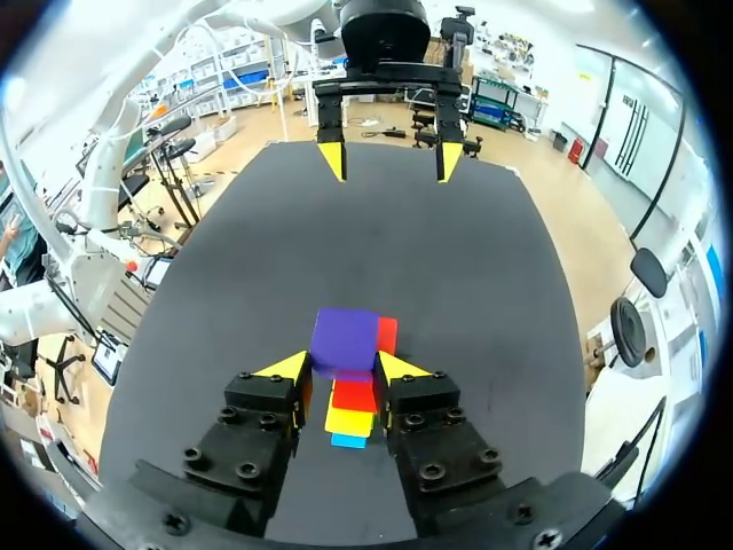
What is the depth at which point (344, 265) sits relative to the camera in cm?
32.8

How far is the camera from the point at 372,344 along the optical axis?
105 mm

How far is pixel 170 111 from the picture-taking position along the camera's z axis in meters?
1.691

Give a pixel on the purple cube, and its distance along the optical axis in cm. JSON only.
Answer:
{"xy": [343, 342], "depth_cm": 10.6}

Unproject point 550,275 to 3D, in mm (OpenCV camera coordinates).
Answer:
(335, 16, 302)

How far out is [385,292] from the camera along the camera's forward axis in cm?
30.0

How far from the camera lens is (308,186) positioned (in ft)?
1.448

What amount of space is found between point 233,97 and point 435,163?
191.65 inches

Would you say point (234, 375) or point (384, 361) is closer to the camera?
point (384, 361)

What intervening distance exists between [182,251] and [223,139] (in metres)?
3.074

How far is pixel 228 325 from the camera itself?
0.897ft

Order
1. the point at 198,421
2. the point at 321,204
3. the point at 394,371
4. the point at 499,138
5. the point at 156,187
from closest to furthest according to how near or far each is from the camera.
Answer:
the point at 394,371 → the point at 198,421 → the point at 321,204 → the point at 156,187 → the point at 499,138

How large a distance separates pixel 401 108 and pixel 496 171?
133.63 inches

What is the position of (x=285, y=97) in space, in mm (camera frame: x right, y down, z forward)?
(-1135, -2968, 3401)

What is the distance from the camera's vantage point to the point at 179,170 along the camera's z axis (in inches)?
86.84

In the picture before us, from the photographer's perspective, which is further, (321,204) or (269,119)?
(269,119)

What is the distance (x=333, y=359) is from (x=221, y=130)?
11.213 feet

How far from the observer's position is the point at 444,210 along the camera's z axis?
1.289ft
